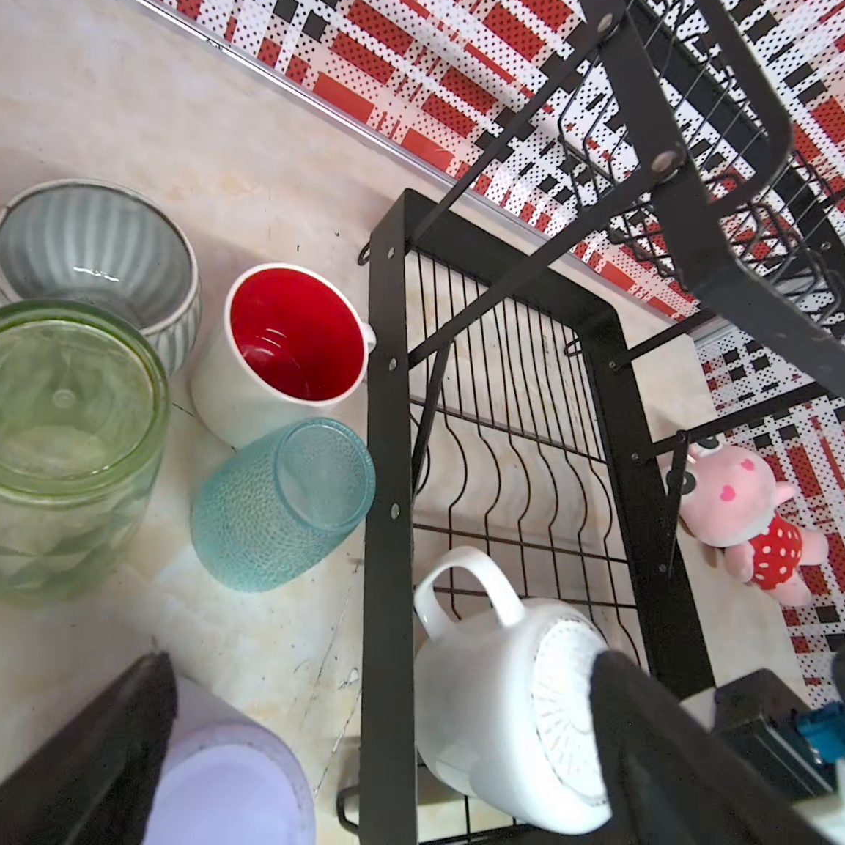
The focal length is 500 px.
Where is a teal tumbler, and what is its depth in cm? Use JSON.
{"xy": [276, 510], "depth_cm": 21.8}
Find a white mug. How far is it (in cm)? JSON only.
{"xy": [506, 736], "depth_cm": 21.3}
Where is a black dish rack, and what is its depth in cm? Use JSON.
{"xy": [511, 443], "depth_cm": 42.6}
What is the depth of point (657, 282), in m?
0.773
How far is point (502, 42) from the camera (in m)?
0.497
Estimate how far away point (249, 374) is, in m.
0.243
